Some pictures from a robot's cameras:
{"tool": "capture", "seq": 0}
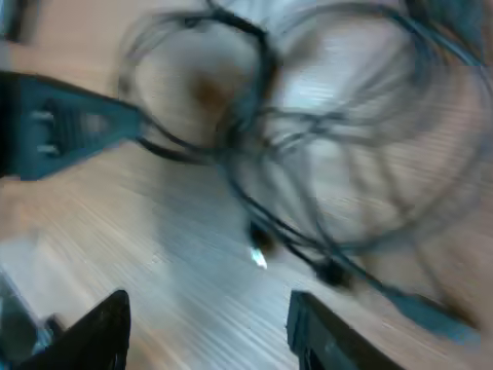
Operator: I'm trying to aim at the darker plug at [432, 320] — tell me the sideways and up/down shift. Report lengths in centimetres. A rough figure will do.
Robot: right: 11, down: 6
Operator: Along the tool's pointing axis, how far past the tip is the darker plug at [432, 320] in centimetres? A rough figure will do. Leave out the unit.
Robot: 5
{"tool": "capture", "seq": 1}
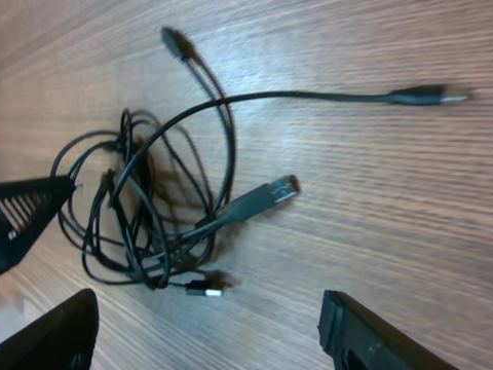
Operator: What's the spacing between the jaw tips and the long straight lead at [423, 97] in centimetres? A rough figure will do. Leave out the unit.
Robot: 13
